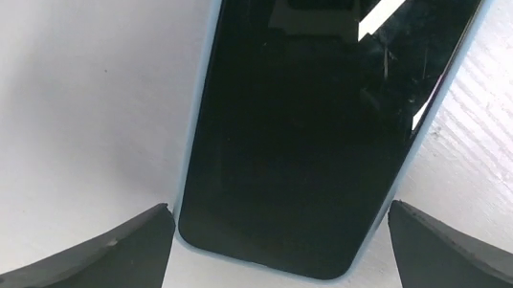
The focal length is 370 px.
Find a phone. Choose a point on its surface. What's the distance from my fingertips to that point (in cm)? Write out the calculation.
Where the fingertips would meet: pixel (281, 209), depth ~ 14.9 cm
Phone: pixel (345, 27), depth ~ 11.5 cm
Forward = object depth - fingertip depth = 11.5 - 14.9 = -3.4 cm
Right of the fingertips ~ 2.0 cm
Down from the fingertips ~ -6.0 cm
Straight-line distance = sqrt(forward**2 + right**2 + down**2) = sqrt((-3.4)**2 + 2.0**2 + (-6.0)**2) = 7.2 cm
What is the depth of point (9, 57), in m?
0.14
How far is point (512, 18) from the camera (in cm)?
12.6
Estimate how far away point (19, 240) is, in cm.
17.8
